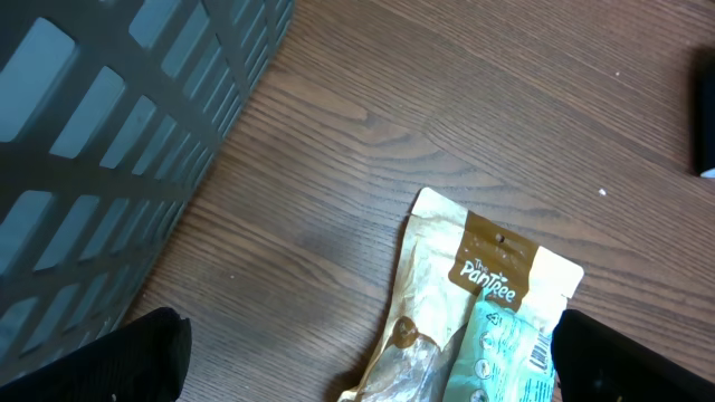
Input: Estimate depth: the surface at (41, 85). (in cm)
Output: 9
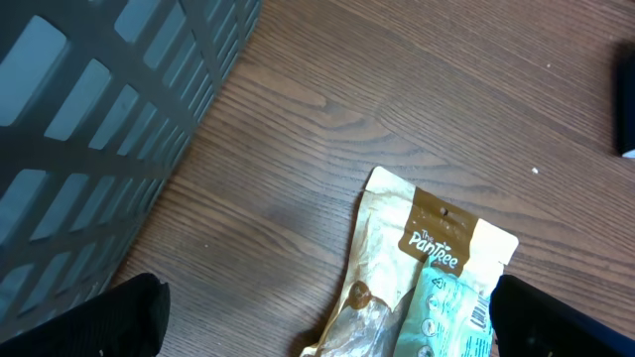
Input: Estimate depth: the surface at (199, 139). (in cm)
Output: 28
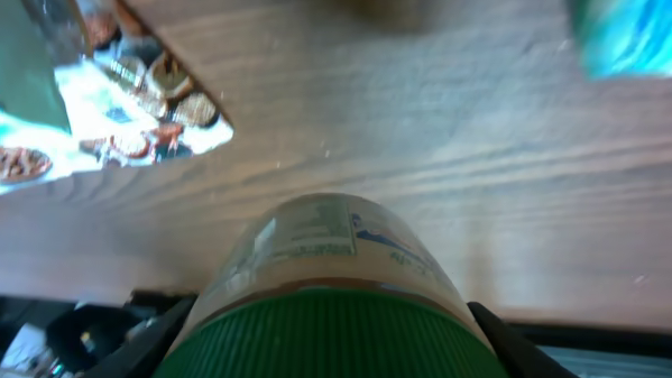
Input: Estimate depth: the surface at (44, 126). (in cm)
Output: 12
